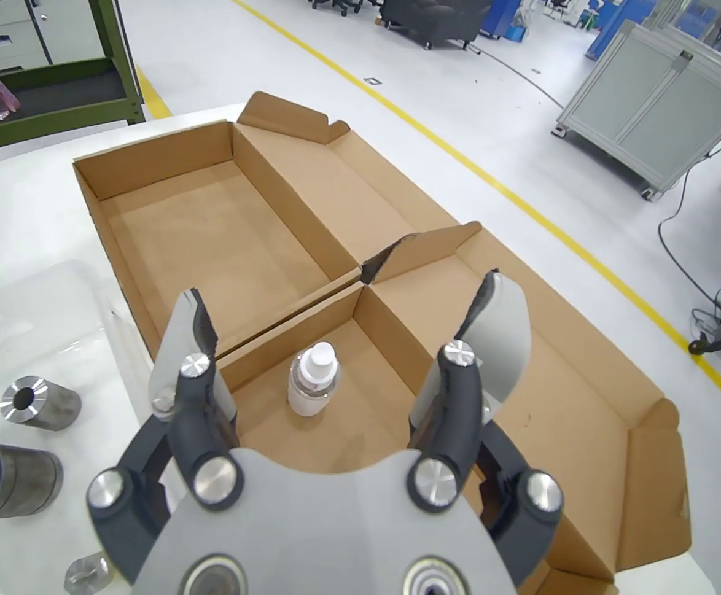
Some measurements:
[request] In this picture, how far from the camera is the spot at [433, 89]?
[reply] Looks like 208.2 cm.
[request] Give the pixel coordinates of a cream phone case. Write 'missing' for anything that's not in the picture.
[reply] missing
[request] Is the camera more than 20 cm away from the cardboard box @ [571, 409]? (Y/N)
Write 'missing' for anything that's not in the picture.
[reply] Y.
